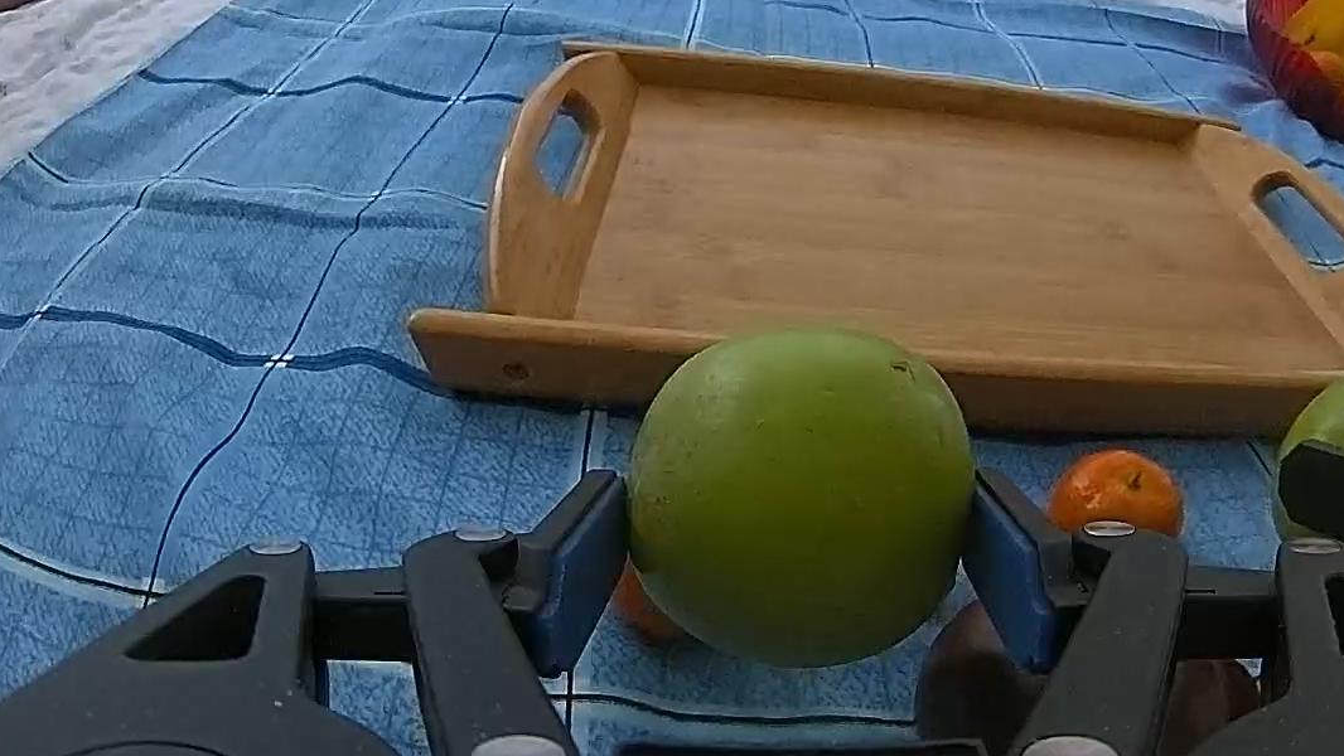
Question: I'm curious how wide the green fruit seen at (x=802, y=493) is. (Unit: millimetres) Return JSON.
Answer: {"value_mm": 50}

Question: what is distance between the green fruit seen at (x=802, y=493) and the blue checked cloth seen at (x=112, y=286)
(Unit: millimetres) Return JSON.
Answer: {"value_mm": 291}

